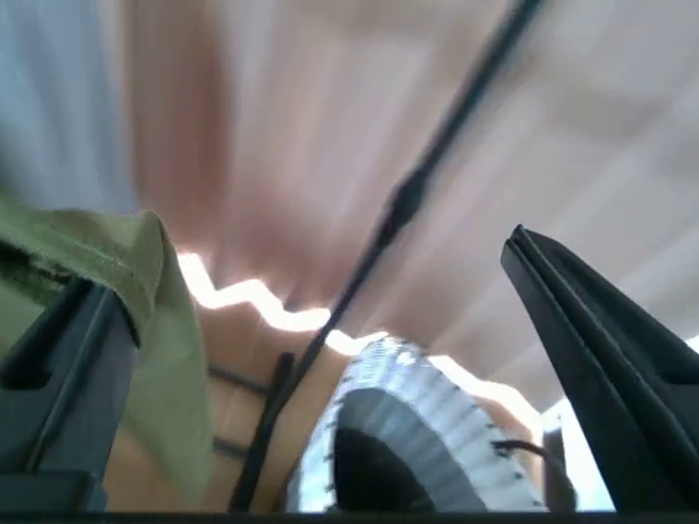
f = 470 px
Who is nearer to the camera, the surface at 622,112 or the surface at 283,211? surface at 622,112
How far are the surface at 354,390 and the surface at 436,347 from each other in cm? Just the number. 44.1
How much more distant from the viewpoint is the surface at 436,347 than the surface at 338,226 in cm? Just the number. 29.7
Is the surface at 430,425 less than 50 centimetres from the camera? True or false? false
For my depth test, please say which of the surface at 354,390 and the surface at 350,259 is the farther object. surface at 350,259
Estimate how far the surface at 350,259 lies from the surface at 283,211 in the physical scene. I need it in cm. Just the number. 18.5
